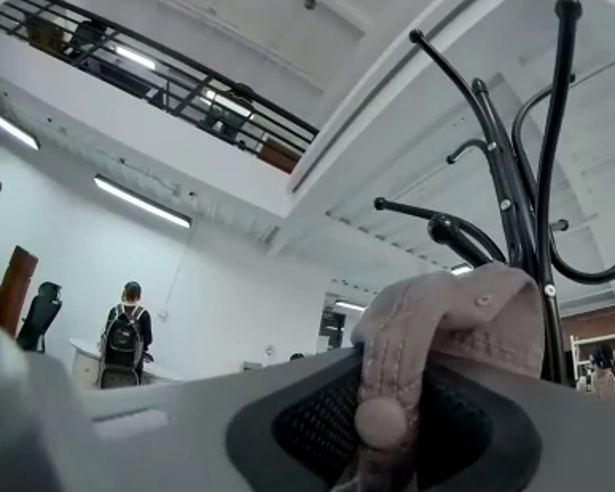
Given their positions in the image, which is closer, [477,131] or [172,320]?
[477,131]

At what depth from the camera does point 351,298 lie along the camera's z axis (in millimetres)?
4146

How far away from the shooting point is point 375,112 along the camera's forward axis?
107.2cm

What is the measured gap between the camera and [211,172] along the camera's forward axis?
2120mm

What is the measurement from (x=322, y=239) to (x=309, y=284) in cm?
79.7

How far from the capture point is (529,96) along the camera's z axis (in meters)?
0.662

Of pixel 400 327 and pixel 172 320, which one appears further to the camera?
pixel 172 320

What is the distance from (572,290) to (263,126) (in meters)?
4.947

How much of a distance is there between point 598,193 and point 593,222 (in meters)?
0.268

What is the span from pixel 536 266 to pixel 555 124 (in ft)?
0.422

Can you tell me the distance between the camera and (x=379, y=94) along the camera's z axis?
1125mm

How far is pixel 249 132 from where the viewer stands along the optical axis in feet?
8.840

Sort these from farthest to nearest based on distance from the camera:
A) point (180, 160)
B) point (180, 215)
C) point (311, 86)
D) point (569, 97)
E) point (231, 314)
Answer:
point (311, 86) → point (231, 314) → point (180, 215) → point (180, 160) → point (569, 97)

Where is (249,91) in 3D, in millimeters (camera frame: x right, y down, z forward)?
(-769, -1750, 2606)

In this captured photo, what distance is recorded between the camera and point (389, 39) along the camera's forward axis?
242.4 centimetres

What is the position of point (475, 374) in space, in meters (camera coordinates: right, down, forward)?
(0.057, 0.049, 0.068)

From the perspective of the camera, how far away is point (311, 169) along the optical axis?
77.18 inches
